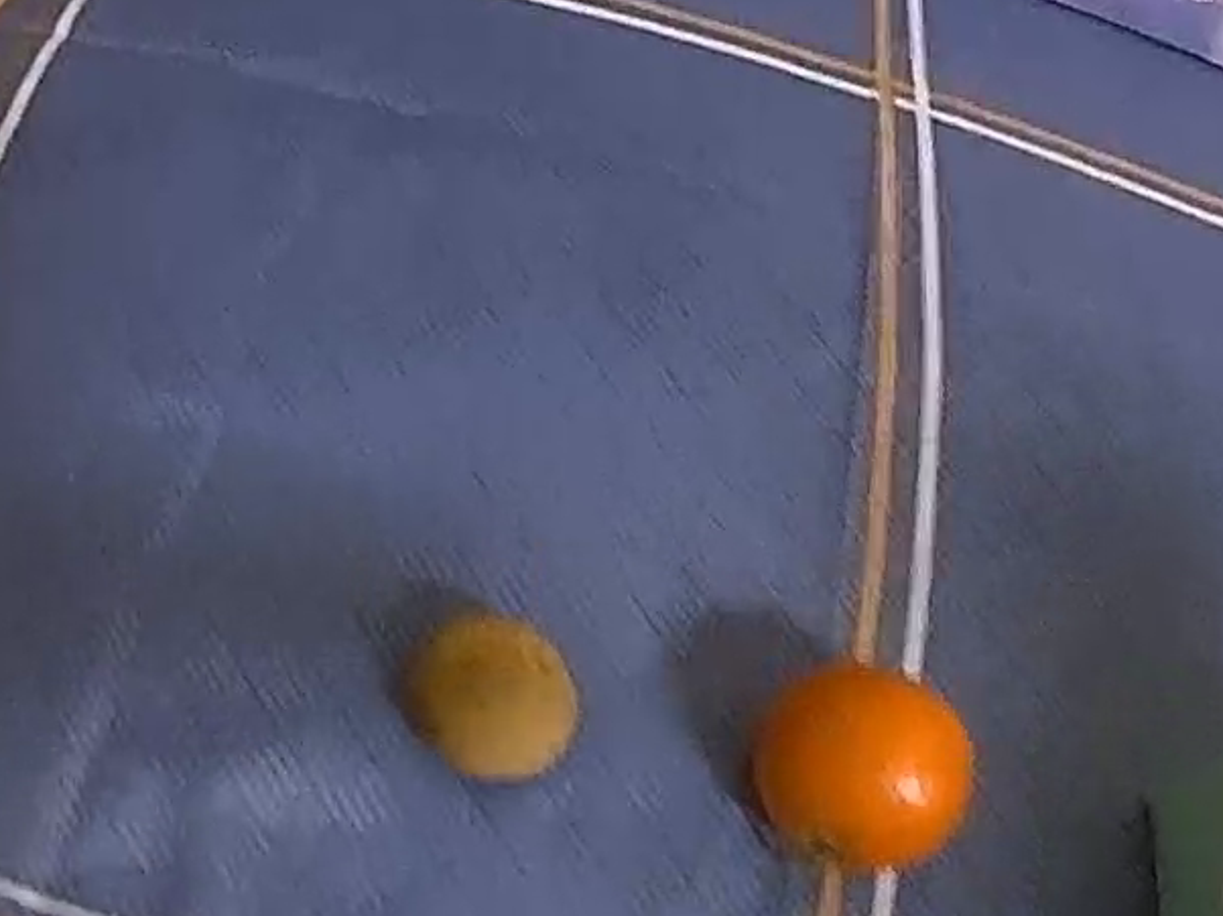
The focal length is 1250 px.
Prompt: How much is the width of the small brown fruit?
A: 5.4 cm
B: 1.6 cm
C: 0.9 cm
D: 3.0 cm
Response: D: 3.0 cm

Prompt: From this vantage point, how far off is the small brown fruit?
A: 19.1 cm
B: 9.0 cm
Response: A: 19.1 cm

